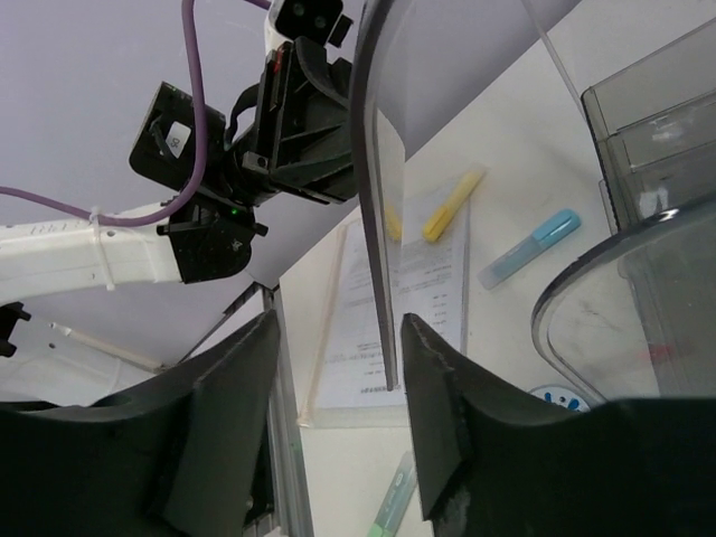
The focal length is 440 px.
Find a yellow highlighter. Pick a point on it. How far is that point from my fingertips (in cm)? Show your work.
Where the fingertips would meet: pixel (339, 324), depth ≈ 14.9 cm
Yellow highlighter: pixel (433, 228), depth ≈ 56.5 cm
Ahead = object depth - fingertip depth = 56.5 - 14.9 = 41.6 cm
Right of the fingertips ≈ 10.3 cm
Down from the fingertips ≈ -7.6 cm
Total distance = √(ahead² + right² + down²) = √(41.6² + 10.3² + (-7.6)²) = 43.5 cm
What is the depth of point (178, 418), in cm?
6.6
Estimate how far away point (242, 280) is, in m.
0.83
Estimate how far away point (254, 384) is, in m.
0.11
